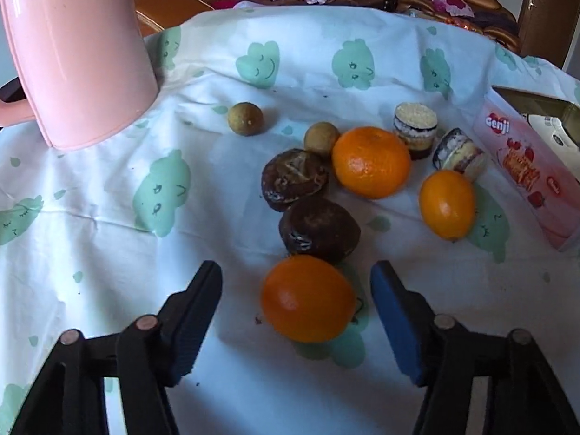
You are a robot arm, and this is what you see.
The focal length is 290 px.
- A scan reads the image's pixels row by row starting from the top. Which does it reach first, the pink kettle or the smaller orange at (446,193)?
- the pink kettle
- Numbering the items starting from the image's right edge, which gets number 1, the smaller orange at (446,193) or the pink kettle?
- the smaller orange
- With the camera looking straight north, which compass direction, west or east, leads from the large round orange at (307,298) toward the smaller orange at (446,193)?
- east
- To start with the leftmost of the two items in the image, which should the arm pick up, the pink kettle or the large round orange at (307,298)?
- the pink kettle
